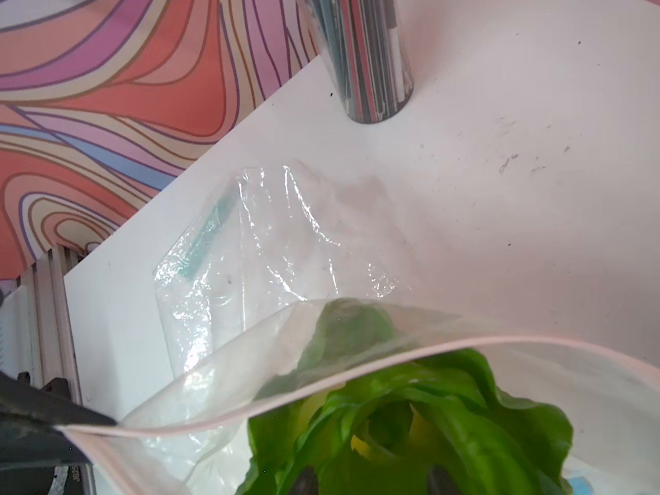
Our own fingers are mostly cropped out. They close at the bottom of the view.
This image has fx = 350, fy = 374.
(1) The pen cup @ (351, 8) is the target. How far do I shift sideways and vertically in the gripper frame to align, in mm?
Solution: Left by 19 mm, up by 156 mm
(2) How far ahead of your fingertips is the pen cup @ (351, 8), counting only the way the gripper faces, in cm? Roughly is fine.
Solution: 30 cm
